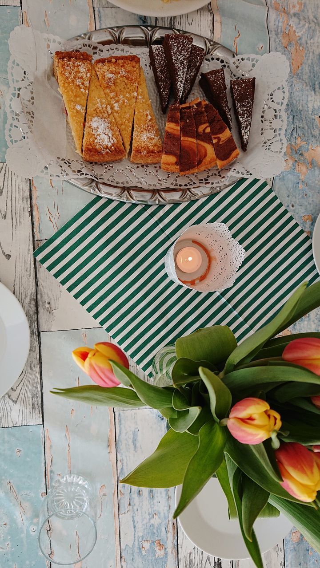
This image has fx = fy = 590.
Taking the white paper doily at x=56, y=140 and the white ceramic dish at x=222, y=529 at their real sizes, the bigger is the white paper doily.
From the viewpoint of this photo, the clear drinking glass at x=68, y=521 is 0.895 meters away.
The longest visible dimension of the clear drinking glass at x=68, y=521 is 0.141 meters.
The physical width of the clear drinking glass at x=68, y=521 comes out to 0.086 meters.
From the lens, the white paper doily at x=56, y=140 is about 0.875 meters away.
